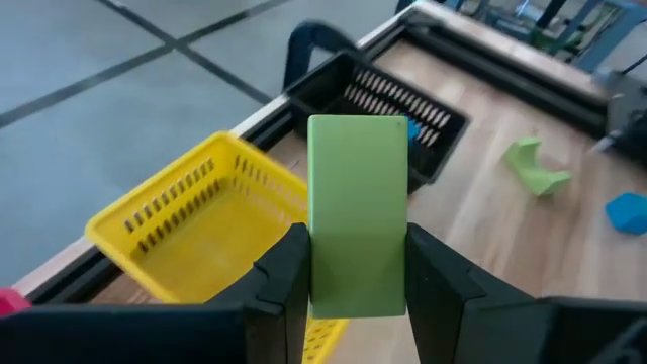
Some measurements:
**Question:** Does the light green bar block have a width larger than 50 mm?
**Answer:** nope

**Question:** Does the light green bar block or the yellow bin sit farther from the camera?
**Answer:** the yellow bin

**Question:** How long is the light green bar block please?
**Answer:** 63 mm

